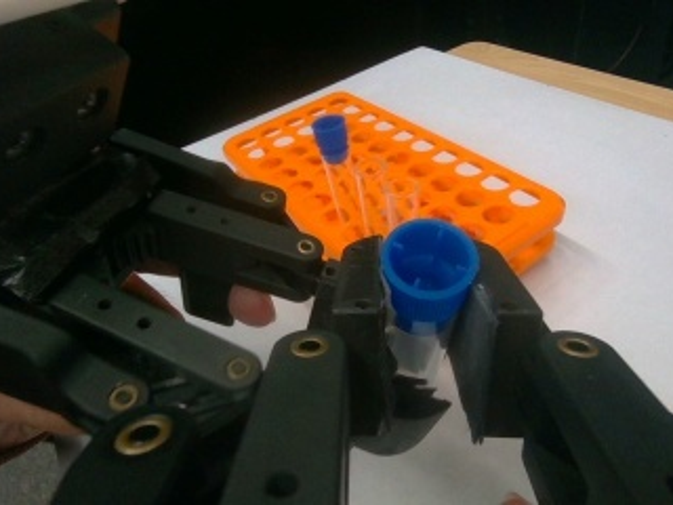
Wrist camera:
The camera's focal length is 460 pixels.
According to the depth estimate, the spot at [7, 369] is 9.8 cm from the camera.
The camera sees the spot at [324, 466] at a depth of 4.6 cm.
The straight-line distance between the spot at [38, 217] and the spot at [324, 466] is 10.5 cm.
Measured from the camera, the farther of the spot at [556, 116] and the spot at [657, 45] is the spot at [657, 45].
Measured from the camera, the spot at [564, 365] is 6.2 cm away.
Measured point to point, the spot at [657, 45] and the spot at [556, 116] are 125.0 cm apart.
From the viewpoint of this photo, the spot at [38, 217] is 11.7 cm away.
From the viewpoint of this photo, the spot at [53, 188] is 12.3 cm away.
